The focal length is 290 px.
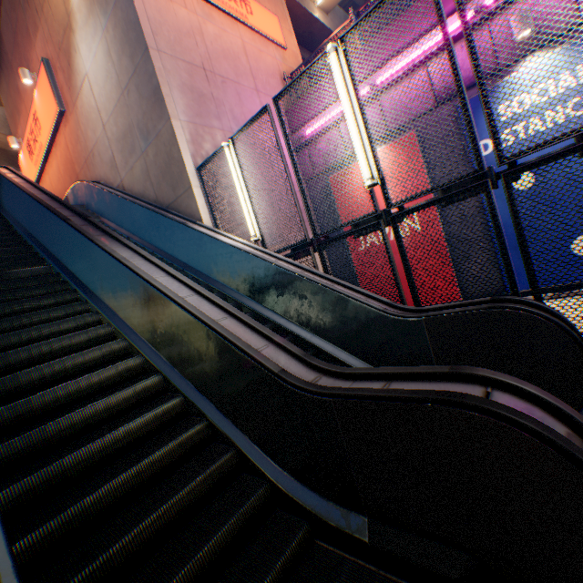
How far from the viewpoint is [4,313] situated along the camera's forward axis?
4020 mm

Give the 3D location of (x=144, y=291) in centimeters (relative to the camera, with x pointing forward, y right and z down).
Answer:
(324, -163, 1)

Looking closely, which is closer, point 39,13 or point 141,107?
point 141,107

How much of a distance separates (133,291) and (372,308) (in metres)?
2.89

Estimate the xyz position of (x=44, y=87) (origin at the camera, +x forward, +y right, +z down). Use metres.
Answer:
(9.72, -8.25, -6.79)

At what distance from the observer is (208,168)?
664 cm

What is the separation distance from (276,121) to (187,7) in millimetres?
3256

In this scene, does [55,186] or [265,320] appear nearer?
[265,320]

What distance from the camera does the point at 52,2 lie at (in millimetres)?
8383

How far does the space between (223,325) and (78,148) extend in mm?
10575

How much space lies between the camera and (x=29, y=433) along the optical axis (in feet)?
8.20

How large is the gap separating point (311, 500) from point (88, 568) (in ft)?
4.82

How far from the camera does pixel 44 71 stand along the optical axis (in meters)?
9.41

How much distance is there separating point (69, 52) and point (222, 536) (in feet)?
40.2

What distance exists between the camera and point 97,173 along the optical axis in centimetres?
905

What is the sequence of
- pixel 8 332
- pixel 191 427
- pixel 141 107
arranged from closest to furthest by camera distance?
pixel 191 427 < pixel 8 332 < pixel 141 107

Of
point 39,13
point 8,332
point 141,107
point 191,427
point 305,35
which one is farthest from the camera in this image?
point 305,35

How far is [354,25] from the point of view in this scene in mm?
3723

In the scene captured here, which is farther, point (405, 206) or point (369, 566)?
point (405, 206)

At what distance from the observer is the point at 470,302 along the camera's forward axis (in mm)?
3262

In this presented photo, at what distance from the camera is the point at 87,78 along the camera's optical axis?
318 inches

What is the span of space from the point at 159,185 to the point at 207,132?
1.68m

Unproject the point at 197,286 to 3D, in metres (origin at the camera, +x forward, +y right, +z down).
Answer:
(3.18, -1.03, -0.05)
